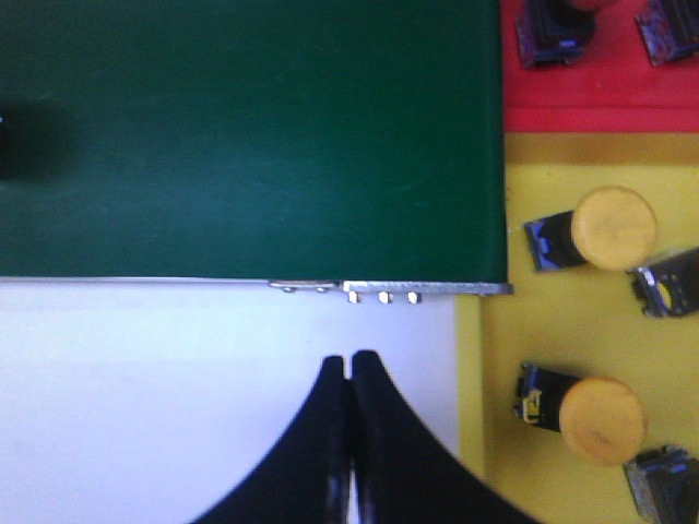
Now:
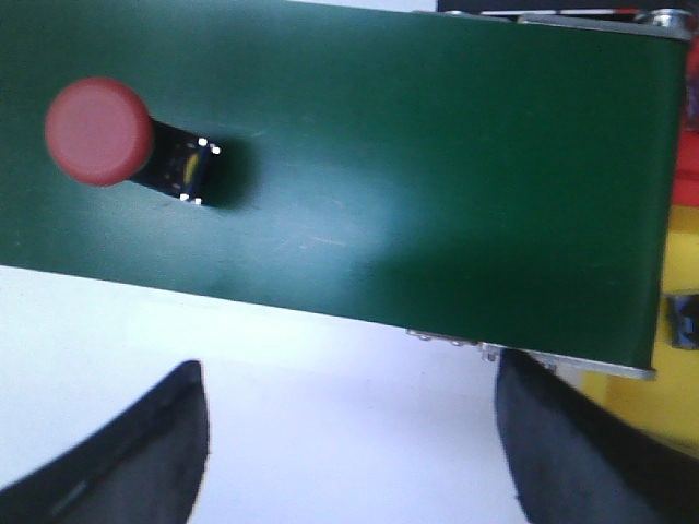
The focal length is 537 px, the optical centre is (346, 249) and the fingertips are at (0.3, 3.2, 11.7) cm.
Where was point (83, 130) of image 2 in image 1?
out of view
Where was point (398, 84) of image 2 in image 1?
[184, 31]
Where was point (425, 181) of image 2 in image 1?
[226, 127]
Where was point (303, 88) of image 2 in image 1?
[86, 47]
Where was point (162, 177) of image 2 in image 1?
out of view
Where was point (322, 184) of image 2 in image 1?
[119, 142]
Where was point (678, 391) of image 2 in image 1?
[552, 314]
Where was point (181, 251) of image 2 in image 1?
out of view
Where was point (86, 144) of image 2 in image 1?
out of view
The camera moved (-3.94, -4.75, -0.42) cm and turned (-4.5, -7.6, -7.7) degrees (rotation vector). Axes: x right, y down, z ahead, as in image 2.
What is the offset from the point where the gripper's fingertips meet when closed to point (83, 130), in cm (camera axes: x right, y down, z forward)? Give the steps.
In image 1: out of view, so can't triangulate
Depth by eye ≈ 18.3 cm
Right of the camera = (x − centre x) × depth / focal length = (83 − 346) × 18.3 / 537 = -9.0 cm
Down from the camera = (y − centre y) × depth / focal length = (130 − 249) × 18.3 / 537 = -4.1 cm
Offset = (right, down, depth) − fingertips = (-9.0, -4.1, 18.3) − (0.3, 3.2, 11.7) = (-9.3, -7.3, 6.6) cm
If I closed now, would that point be between the fingertips? no
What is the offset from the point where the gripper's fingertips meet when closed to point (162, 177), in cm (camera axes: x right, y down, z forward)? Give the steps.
In image 1: out of view, so can't triangulate
Depth by eye ≈ 22.2 cm
Right of the camera = (x − centre x) × depth / focal length = (162 − 346) × 22.2 / 537 = -7.6 cm
Down from the camera = (y − centre y) × depth / focal length = (177 − 249) × 22.2 / 537 = -3.0 cm
Offset = (right, down, depth) − fingertips = (-7.6, -3.0, 22.2) − (0.3, 3.2, 11.7) = (-7.9, -6.2, 10.5) cm
If I closed now, would that point be between the fingertips? no
